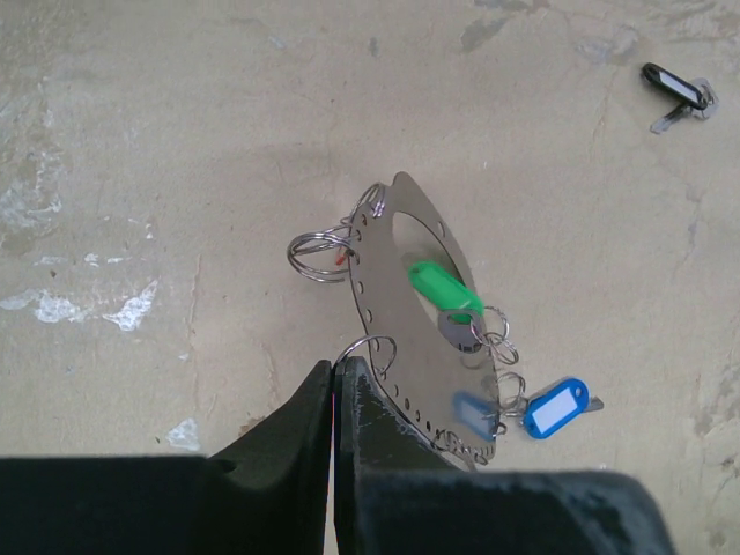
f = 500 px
Given pixel (156, 113) and pixel (690, 349), return the one closer to the camera.
Options: pixel (690, 349) | pixel (156, 113)
-> pixel (156, 113)
distance pixel (679, 375) and pixel (444, 88)
Options: 3.6 inches | 9.4 inches | 15.3 inches | 5.8 inches
-> 9.4 inches
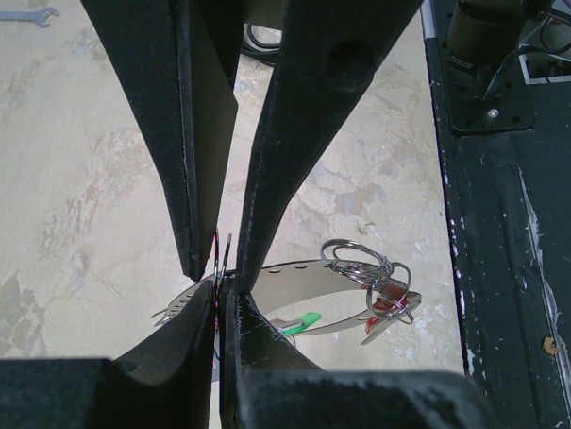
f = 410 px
Given pixel (165, 257) and pixel (300, 13), return the one closer to the camera.
Options: pixel (165, 257) | pixel (300, 13)
-> pixel (300, 13)
distance pixel (56, 346) and pixel (232, 197)
Options: 2.4 inches | 4.6 inches | 8.8 inches
-> 8.8 inches
